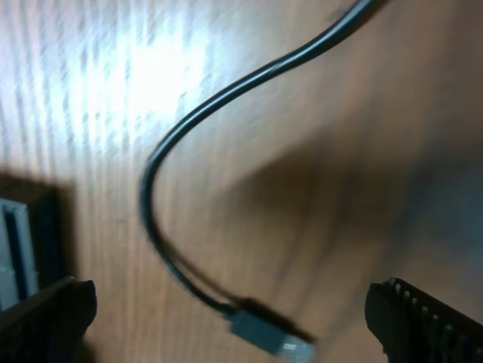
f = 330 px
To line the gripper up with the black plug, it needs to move 0.013 m right.
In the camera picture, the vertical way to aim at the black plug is down.
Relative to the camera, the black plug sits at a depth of 0.153 m.
